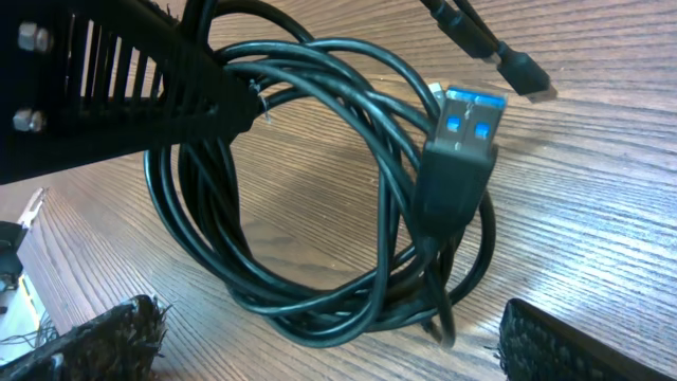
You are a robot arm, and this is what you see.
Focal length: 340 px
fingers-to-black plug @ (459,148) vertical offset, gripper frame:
Up by 4.7 cm.
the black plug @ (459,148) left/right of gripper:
Right.
